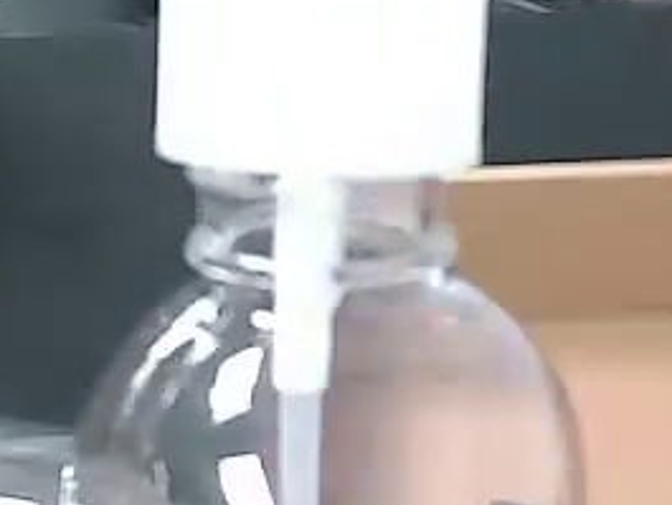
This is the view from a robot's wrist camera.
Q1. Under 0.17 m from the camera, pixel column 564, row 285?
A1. no

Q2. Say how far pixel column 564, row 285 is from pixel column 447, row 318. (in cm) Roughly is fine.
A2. approximately 22 cm

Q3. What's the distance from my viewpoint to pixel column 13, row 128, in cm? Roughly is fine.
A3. approximately 38 cm

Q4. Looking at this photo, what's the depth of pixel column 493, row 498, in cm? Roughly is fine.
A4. approximately 9 cm

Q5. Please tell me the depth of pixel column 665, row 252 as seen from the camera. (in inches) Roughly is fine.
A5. approximately 12 in

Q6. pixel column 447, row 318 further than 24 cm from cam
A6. no

